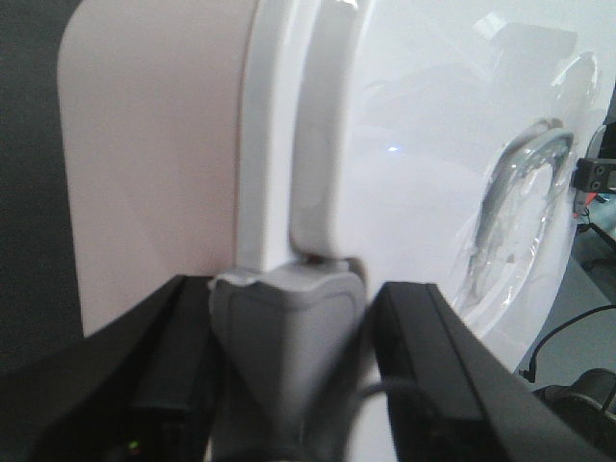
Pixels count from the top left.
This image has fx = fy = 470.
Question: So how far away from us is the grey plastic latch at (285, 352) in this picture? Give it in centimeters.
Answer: 9.1 cm

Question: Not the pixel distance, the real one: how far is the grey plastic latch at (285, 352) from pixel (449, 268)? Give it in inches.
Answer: 4.1 in

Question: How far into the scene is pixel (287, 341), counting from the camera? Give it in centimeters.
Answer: 9.0 cm

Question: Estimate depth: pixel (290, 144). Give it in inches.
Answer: 3.6 in

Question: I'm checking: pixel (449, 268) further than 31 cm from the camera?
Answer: no

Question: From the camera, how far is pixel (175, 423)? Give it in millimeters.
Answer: 74 mm

